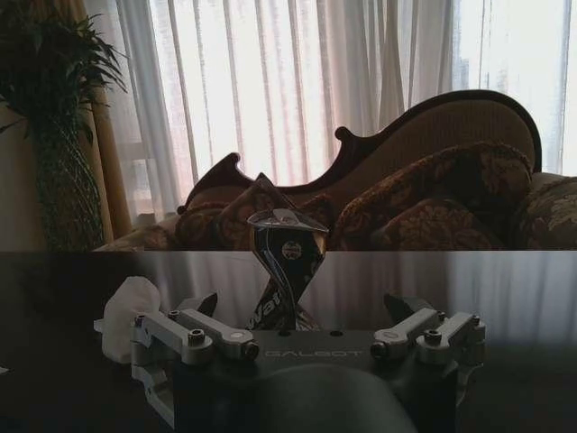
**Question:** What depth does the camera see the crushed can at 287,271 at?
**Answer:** 21.6 cm

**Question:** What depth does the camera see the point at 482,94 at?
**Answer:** 145.9 cm

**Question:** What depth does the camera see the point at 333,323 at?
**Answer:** 29.2 cm

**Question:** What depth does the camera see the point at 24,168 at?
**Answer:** 252.4 cm

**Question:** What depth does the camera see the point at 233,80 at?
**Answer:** 230.3 cm

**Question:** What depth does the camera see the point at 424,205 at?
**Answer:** 127.5 cm

